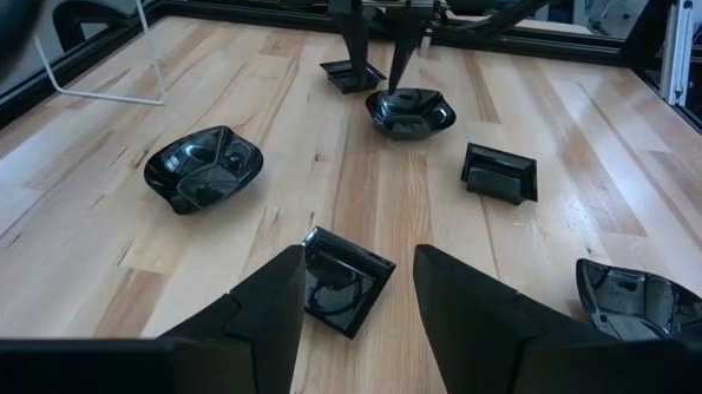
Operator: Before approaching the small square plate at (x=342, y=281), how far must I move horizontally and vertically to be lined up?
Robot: 0.0 centimetres left, 8.0 centimetres down
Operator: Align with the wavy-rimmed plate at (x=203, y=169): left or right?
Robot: Left
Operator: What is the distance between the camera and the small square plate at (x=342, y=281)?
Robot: Approximately 24.7 centimetres
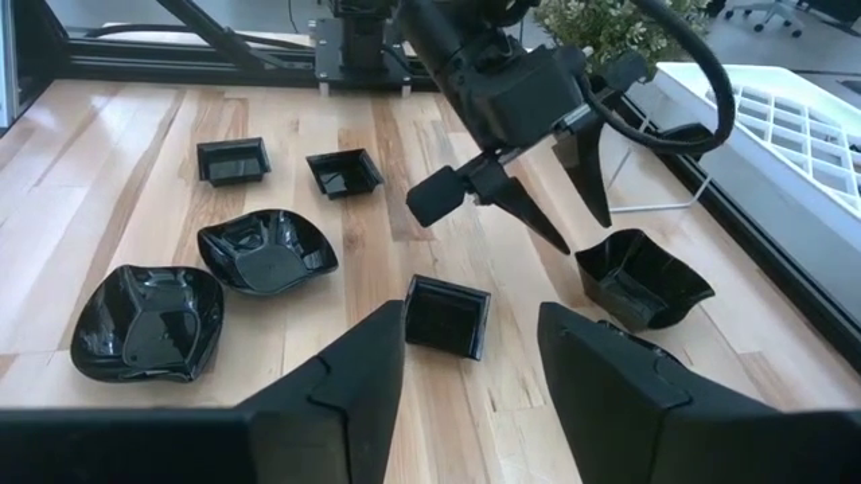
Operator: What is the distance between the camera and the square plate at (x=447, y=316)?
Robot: Approximately 33.1 centimetres
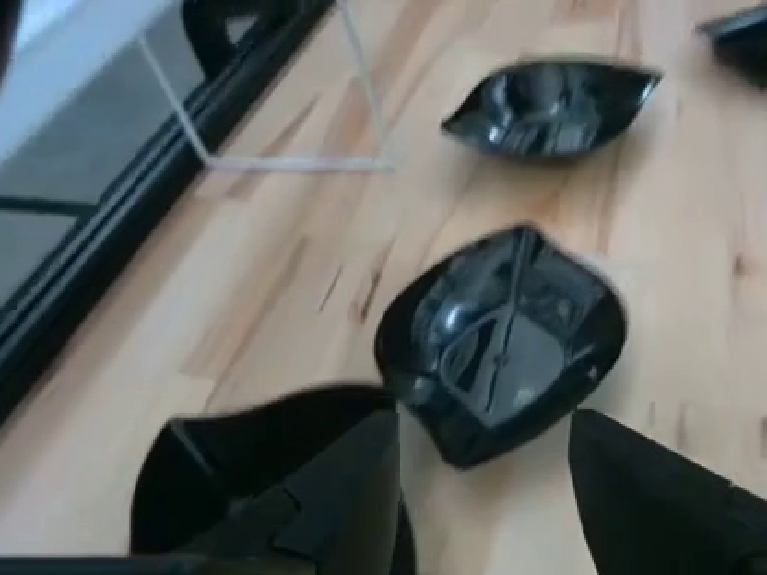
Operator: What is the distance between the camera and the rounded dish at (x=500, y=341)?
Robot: Approximately 21.3 centimetres
